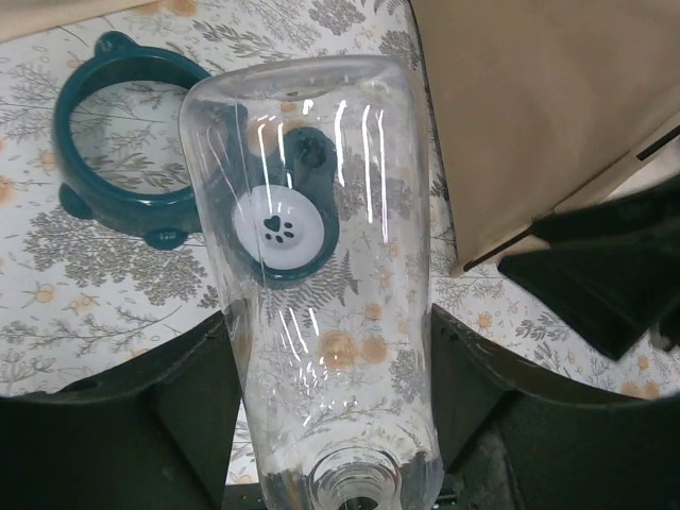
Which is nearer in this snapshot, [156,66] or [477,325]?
[156,66]

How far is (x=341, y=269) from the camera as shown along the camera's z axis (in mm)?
135

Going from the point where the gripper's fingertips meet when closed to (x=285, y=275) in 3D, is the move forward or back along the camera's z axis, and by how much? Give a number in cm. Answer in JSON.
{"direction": "back", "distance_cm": 1.8}

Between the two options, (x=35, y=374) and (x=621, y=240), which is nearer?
(x=621, y=240)

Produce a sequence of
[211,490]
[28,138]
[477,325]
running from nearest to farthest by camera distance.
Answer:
[211,490], [28,138], [477,325]

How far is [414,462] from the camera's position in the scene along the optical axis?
0.144 metres

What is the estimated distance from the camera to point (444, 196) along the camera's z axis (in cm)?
49.6

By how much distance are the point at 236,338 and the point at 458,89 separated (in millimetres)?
435

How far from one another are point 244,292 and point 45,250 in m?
0.297

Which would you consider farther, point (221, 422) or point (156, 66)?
point (156, 66)

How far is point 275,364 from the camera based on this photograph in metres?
0.137

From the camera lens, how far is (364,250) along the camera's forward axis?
13.5cm

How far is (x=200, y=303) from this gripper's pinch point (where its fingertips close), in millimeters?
255

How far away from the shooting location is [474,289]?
0.480 metres

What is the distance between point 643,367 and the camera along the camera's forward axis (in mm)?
548

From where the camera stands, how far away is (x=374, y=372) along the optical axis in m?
0.144

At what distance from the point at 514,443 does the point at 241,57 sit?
1.539ft

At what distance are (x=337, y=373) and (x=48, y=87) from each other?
39.7 centimetres

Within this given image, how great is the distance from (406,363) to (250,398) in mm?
55

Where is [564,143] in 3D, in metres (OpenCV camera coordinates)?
(0.197, -0.102, 0.363)

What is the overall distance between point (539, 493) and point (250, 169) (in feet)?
0.333

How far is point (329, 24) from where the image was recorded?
19.60 inches

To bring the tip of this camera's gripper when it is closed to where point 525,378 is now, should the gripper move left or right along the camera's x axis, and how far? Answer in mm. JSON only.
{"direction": "right", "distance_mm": 38}

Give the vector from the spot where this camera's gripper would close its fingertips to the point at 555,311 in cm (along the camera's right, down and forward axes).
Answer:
(12.0, 1.0, 7.9)

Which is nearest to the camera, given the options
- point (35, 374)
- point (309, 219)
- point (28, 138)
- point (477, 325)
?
point (309, 219)

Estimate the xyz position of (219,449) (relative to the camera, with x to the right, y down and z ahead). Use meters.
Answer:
(-0.033, 0.051, 0.111)

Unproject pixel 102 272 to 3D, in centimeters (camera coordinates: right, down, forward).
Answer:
(-20.3, 1.2, 34.9)
